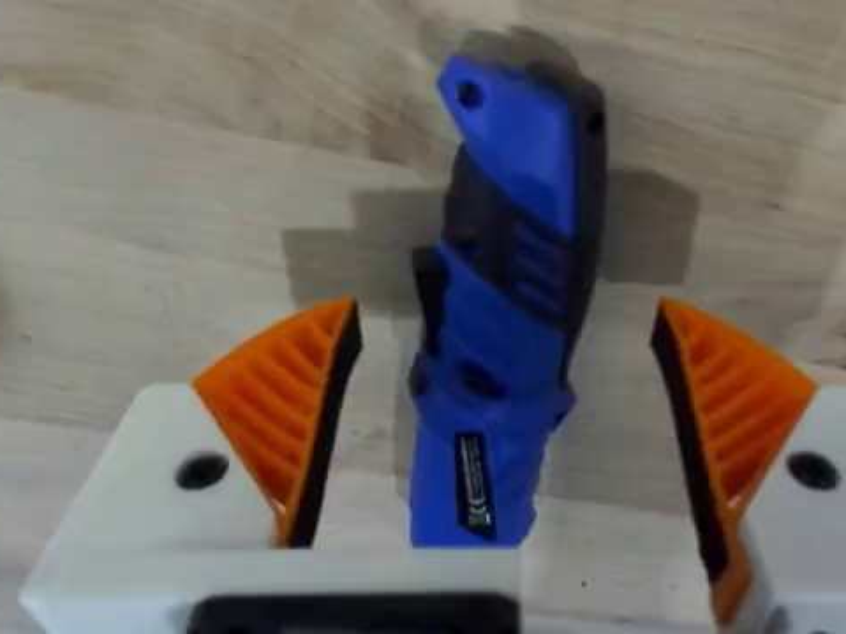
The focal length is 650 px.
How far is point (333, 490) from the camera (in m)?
0.288
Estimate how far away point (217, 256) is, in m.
0.229
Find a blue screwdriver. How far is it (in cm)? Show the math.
Pixel: (510, 265)
Edge pixels: (416, 281), (587, 304)
Span in pixels = √((587 - 416)² + (304 - 281)²) = 173 px
Real span ≈ 5.4 cm
Distance = focal length · real span / span in pixels = 650 · 5.4 / 173 = 20.3 cm
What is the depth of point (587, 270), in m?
0.195
